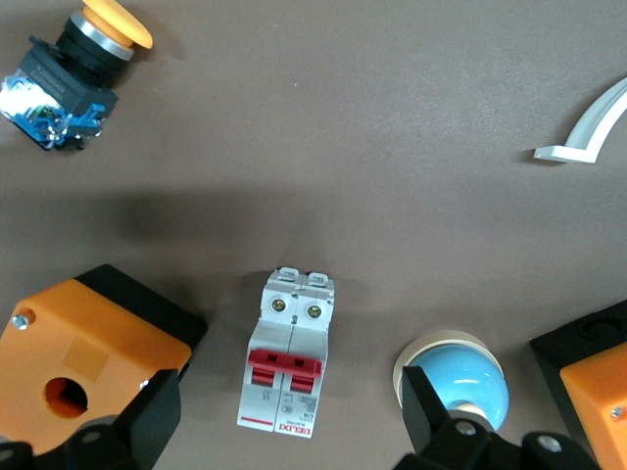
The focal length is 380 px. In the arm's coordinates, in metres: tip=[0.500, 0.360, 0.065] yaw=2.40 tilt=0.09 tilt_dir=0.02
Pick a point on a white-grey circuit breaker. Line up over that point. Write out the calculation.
White-grey circuit breaker: pixel (288, 352)
Going straight down, the gripper lands at: (290, 374)
Error right in the image ≈ -0.003 m
Error up in the image ≈ 0.007 m
Image right, in the arm's axes = (cos(yaw), sin(yaw)) = (cos(2.40), sin(2.40)) = (-0.737, 0.675)
Image up, in the arm's axes = (-sin(yaw), cos(yaw)) = (-0.675, -0.737)
Move = error right * image right + error up * image up = -0.003 * (-0.737, 0.675) + 0.007 * (-0.675, -0.737) = (-0.003, -0.007) m
New position = tip + move = (0.500, 0.360) + (-0.003, -0.007) = (0.497, 0.353) m
Distance to move = sqrt((-0.003)^2 + (-0.007)^2) = 0.008 m
Lined up before the move (within 0.02 m)? 0.008 < 0.02, so yes
